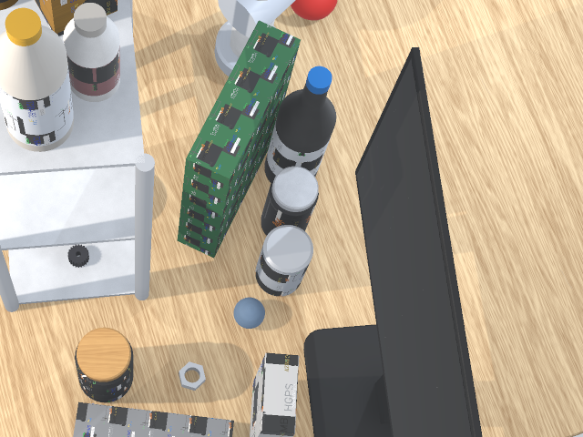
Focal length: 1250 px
**Please determine how far apart the nut near (191, 384) and the jar near (290, 199) are. (Unit: cm) Round it.**
28 cm

**Do you think the spot at (203, 45) or the bottle near (35, 83) is closer to the camera?**
The bottle near (35, 83)

**Less than 220 cm from the camera: is that where the jar near (290, 199) is? Write 1 for yes and 0 for no.**
1

**is the camera less than 200 cm away from the gear near (79, 252)
Write 1 for yes and 0 for no.**
1

**how far is the gear near (79, 252) from the bottle near (35, 83) in real life
(Unit: cm) Round it.**
62 cm

**What's the camera's distance to the spot at (107, 255)? (Unit: cm) Round it.**
171 cm

